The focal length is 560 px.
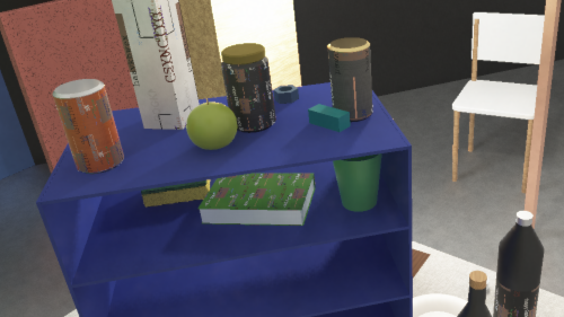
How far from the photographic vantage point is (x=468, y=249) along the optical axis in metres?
2.513

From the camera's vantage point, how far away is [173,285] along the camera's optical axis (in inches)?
40.70

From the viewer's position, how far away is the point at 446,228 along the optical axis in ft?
8.790

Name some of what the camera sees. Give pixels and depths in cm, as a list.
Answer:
- box (157, 55): 88.4 cm
- book (258, 200): 92.8 cm
- cup (359, 181): 87.9 cm

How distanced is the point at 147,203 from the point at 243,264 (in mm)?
208

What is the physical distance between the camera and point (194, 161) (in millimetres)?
830

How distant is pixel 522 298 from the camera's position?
42.77 inches

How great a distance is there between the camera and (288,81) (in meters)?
2.562

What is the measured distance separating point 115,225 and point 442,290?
788 millimetres

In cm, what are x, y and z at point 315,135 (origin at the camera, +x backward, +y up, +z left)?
(-86.2, 3.5, -5.1)

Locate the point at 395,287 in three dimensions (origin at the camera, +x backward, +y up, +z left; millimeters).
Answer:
(-950, -222, -195)

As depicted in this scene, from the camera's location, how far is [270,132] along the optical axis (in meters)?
0.891

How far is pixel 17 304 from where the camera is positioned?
102.60 inches

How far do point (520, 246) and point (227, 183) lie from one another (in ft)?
1.888
